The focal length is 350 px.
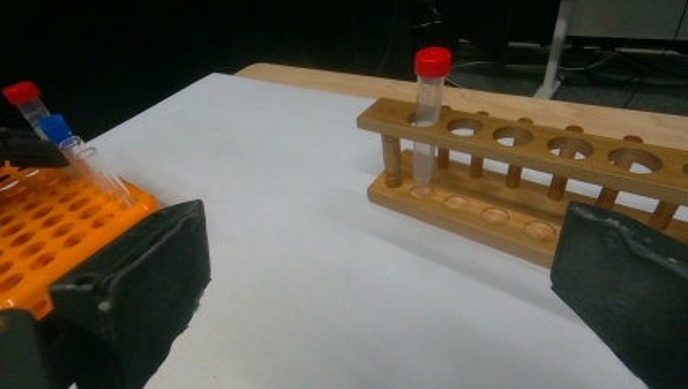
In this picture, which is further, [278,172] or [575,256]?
[278,172]

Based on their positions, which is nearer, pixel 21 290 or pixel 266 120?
pixel 21 290

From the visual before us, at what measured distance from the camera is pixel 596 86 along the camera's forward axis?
1.539 m

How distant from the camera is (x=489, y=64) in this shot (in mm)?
1900

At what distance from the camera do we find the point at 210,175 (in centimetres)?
39.0

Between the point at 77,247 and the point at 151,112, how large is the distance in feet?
1.179

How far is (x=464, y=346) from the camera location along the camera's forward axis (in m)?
0.207

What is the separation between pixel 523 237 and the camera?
241mm

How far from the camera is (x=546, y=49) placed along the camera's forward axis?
1916 mm

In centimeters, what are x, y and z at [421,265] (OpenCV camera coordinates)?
(5.6, 5.2, 25.6)

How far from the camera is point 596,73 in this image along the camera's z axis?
1619 mm

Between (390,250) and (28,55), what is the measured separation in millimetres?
1038

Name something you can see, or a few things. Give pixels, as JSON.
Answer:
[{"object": "wooden rack", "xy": [536, 174]}]

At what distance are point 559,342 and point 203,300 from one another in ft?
0.776

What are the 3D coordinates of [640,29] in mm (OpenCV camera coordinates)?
(1081, -598, 1278)

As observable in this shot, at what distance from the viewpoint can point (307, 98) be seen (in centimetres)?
49.7

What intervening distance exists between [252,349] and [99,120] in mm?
1072
